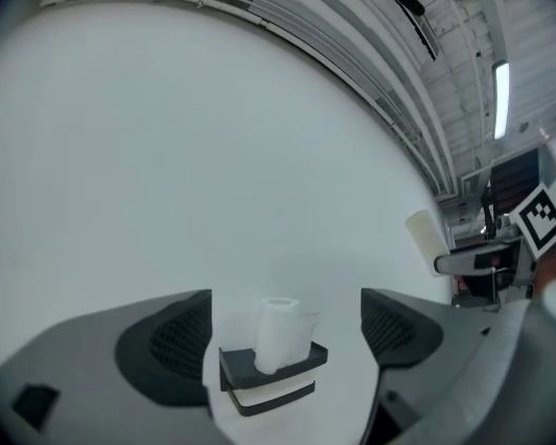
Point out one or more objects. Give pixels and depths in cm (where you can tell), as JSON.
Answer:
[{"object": "holder", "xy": [265, 374]}, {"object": "white roll", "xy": [279, 328], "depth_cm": 18.7}]

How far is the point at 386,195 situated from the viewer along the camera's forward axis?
0.692 meters

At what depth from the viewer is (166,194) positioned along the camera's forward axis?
235mm

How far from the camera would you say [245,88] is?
0.382 m

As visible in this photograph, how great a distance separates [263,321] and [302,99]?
28.25 inches

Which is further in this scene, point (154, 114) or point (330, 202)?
point (330, 202)

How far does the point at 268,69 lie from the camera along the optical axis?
47.1cm

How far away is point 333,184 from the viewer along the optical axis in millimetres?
469

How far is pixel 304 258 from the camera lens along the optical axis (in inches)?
13.62

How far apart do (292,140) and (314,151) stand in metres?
0.084

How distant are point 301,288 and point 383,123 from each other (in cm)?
166.6

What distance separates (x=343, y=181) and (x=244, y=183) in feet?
1.171

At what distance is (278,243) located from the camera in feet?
1.057

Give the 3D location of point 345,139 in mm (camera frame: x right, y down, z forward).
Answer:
(298, -370, 609)

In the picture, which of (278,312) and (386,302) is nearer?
(386,302)

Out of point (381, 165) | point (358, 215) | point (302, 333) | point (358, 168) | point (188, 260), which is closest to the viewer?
point (302, 333)

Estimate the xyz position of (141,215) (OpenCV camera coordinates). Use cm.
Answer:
(-21.8, -0.9, 20.8)

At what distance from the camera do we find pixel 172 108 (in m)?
0.262
